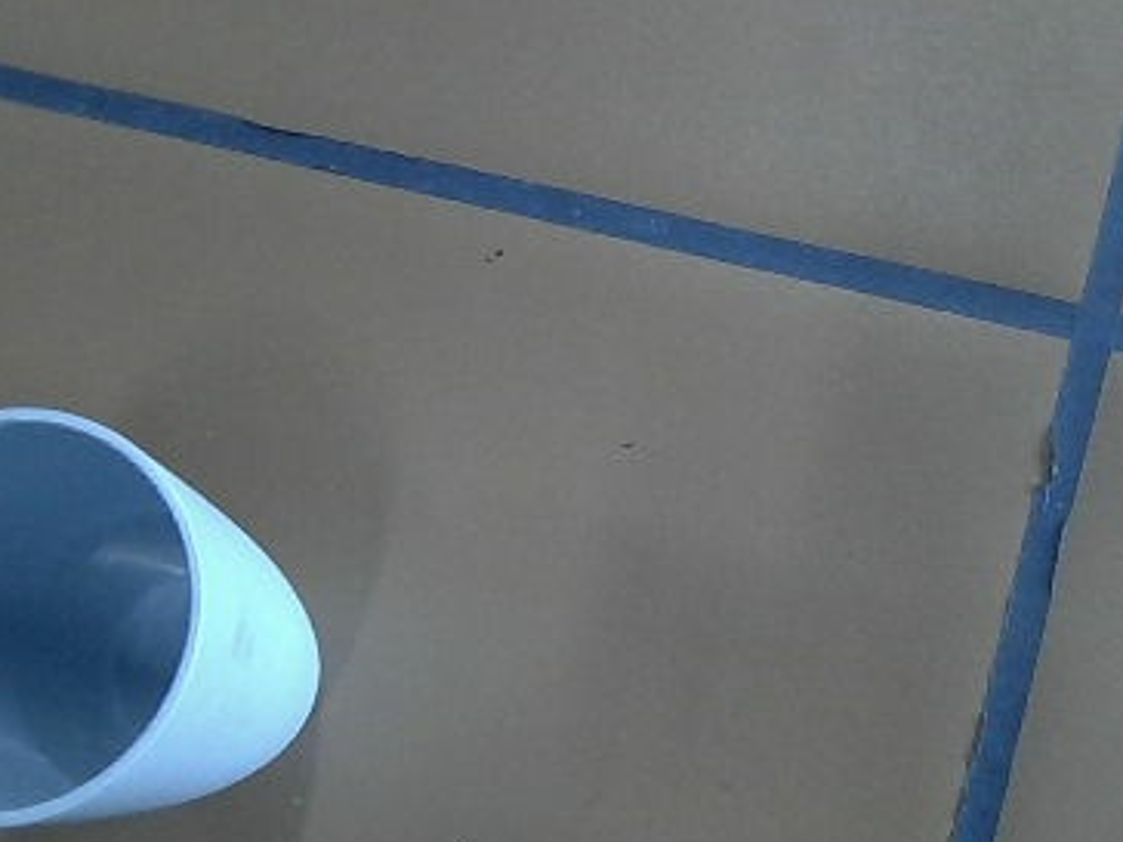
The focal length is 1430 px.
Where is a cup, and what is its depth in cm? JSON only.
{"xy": [47, 639], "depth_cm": 34.5}
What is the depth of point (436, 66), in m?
0.399
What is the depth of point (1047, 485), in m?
0.364
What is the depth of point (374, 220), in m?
0.392
